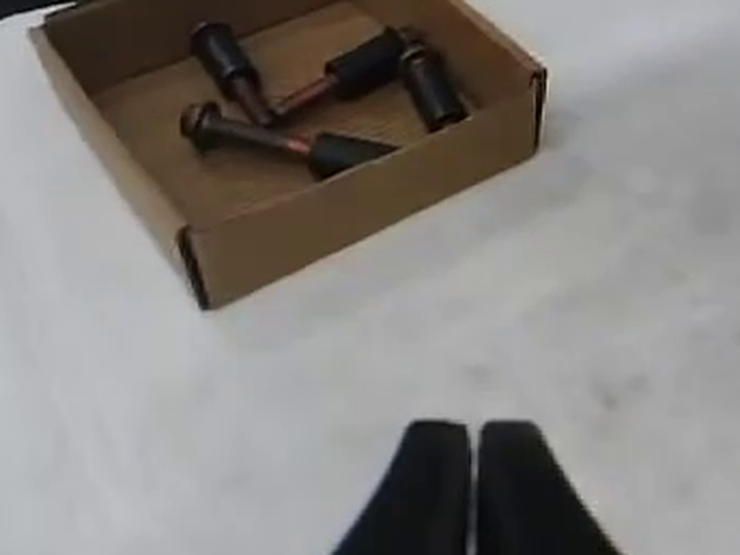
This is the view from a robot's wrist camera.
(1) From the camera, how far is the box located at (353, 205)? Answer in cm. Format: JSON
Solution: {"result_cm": 38.7}
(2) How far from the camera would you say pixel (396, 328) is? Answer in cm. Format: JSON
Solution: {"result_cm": 37.2}
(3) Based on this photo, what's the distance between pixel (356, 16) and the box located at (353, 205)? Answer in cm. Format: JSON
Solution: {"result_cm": 15.3}
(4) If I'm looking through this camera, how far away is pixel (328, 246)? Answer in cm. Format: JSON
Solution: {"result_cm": 39.4}
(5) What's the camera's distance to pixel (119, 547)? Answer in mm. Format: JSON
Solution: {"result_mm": 325}
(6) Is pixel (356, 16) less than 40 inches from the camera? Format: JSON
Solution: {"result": true}
